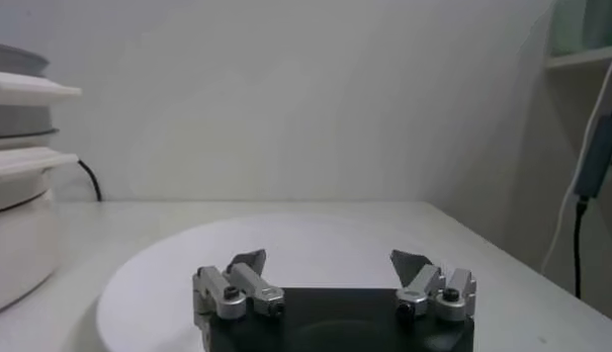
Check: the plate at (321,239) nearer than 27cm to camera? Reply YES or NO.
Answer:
NO.
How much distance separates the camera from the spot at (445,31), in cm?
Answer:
It's 59.5cm away.
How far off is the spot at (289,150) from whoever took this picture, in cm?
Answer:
Roughly 62.4cm.
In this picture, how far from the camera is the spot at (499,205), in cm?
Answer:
Looks like 67.8cm.
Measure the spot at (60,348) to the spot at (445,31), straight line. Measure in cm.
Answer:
About 68.2cm apart.
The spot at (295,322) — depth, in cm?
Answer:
It's 13.9cm away.
